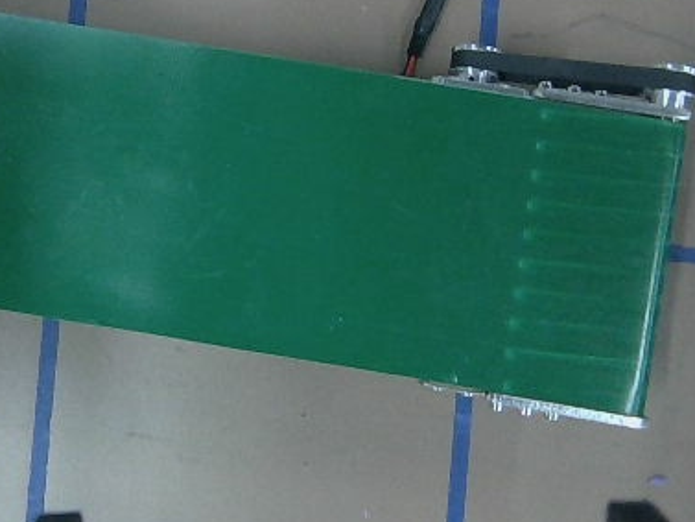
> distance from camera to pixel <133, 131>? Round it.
17 in
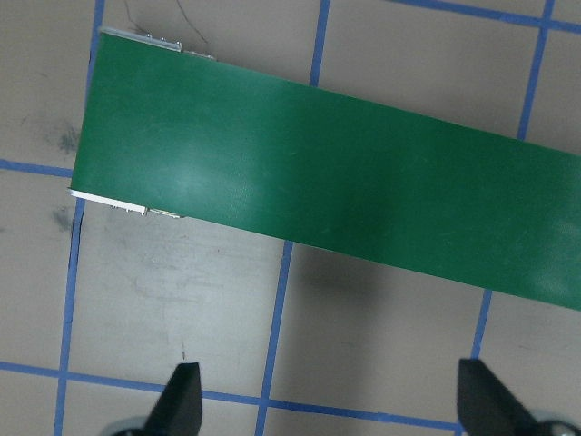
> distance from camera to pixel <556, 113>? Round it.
19 in
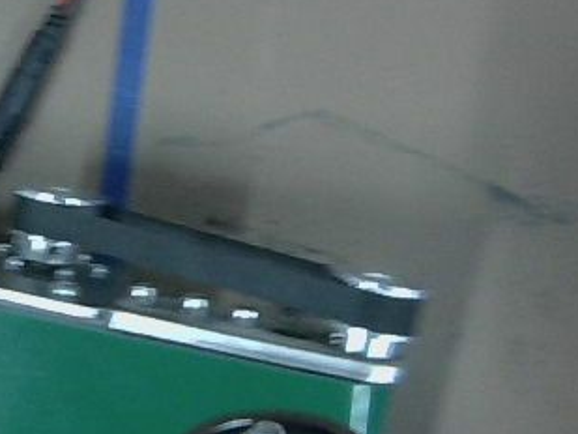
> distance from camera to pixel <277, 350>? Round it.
8 in
